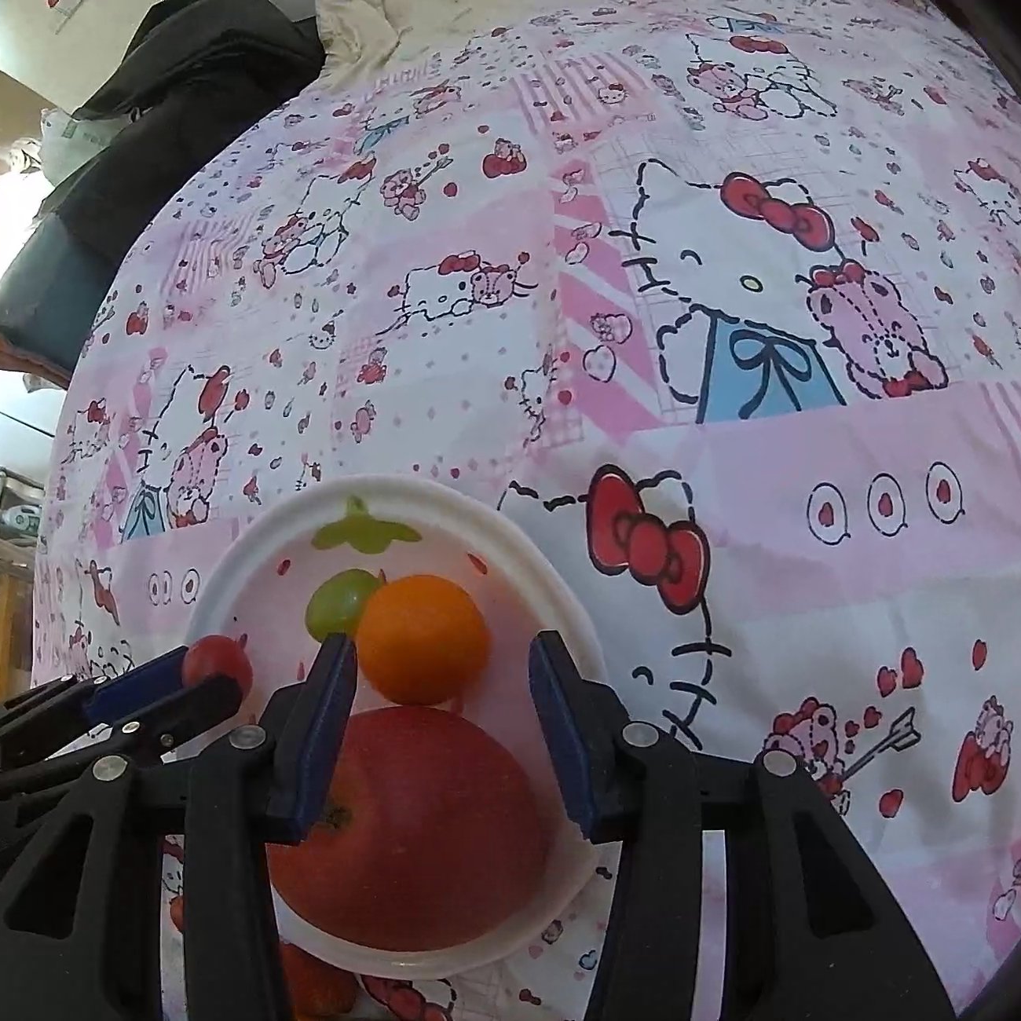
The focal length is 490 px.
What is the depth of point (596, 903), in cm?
11.2
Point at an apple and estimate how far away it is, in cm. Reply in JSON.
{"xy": [412, 817], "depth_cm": 9.8}
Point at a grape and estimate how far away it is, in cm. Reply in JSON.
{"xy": [338, 601], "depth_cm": 17.5}
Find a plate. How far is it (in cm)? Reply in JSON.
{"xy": [561, 605], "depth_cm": 13.6}
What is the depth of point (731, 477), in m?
0.121
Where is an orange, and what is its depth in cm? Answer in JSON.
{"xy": [421, 638], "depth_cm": 13.9}
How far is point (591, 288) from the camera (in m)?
0.160
